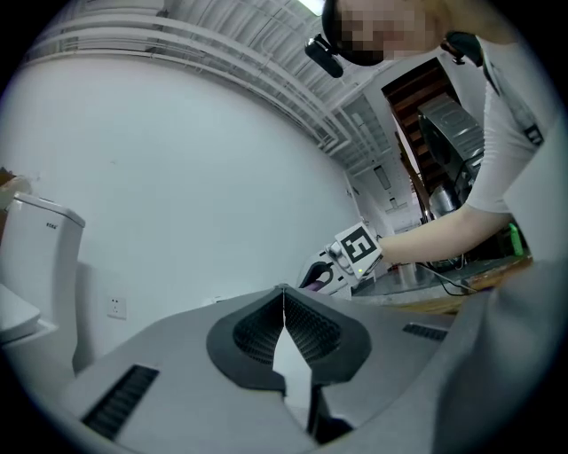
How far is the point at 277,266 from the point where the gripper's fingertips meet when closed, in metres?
0.711

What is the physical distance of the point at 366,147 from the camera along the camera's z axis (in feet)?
7.459

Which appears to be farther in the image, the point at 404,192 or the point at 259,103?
the point at 404,192

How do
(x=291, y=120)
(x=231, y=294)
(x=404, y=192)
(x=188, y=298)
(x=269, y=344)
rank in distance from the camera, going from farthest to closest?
1. (x=404, y=192)
2. (x=291, y=120)
3. (x=231, y=294)
4. (x=188, y=298)
5. (x=269, y=344)

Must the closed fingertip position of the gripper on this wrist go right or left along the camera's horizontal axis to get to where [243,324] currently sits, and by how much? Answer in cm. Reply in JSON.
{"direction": "left", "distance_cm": 3.0}

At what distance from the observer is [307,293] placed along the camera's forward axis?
96mm

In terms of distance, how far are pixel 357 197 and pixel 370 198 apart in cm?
129.8

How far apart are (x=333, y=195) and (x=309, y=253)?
1031 millimetres

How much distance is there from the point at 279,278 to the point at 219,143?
100.2 cm

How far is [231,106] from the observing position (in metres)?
1.037

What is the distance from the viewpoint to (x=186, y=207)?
556 mm

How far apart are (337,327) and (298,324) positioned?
0.039 m

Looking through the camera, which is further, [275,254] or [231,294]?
[275,254]

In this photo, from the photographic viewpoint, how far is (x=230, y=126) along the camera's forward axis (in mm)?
935

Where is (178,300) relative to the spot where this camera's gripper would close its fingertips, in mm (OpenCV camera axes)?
(-428, 244, 304)

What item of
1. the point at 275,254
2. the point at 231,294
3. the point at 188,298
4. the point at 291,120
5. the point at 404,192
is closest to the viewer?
the point at 188,298

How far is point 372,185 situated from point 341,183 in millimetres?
1929

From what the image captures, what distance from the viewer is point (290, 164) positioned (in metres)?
1.310

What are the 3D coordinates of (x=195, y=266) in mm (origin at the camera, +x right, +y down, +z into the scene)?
(-381, 175, 506)

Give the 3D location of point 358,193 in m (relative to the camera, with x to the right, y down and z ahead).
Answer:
(1.583, -0.692, 2.604)

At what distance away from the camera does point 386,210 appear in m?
4.125

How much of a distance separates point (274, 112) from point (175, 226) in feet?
6.733

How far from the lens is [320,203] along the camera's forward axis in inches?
55.49

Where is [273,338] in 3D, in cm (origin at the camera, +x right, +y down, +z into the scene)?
(-0.8, 9.0, 8.9)

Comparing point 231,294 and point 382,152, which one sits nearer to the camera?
point 231,294

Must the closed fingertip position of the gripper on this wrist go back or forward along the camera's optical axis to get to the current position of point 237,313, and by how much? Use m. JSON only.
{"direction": "back", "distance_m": 0.042}

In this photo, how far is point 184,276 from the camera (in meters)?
0.461
